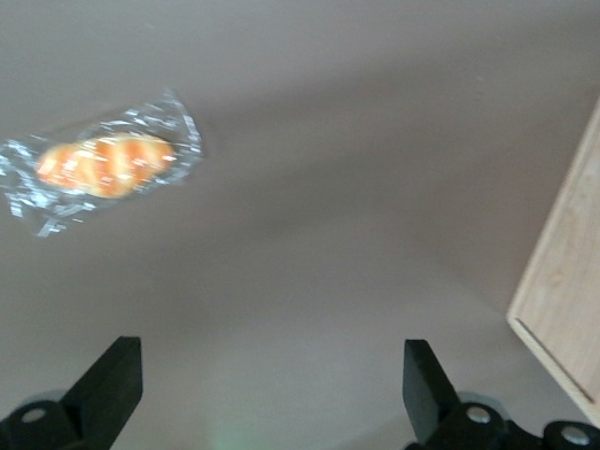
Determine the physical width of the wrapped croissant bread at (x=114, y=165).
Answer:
5.9 centimetres
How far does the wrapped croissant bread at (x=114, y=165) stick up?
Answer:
3.8 centimetres
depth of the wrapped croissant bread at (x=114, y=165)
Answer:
42.7 centimetres
